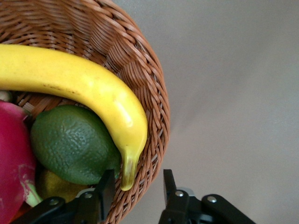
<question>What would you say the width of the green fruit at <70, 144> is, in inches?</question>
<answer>roughly 2.2 in</answer>
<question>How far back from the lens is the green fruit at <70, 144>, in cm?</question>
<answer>roughly 13.4 cm</answer>
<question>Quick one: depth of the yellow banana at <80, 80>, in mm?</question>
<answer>roughly 136 mm</answer>
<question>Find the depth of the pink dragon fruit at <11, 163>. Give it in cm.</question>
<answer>roughly 12.2 cm</answer>
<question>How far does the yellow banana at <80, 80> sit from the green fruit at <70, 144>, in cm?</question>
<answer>roughly 4.9 cm</answer>
